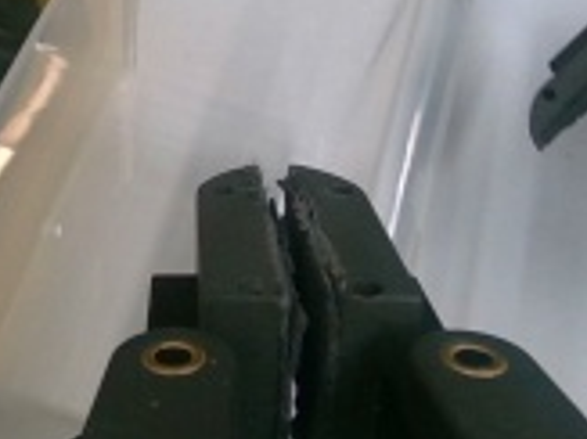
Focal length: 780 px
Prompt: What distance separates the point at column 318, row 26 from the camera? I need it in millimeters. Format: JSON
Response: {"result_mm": 204}

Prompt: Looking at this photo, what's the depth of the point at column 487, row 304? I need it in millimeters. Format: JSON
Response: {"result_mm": 252}

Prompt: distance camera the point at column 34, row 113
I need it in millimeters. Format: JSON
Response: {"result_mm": 177}

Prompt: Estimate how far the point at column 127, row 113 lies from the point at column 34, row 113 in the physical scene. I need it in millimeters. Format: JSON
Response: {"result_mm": 84}

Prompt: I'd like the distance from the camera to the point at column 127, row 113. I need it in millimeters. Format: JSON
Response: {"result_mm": 260}

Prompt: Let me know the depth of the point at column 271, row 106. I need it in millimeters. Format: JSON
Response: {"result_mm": 272}

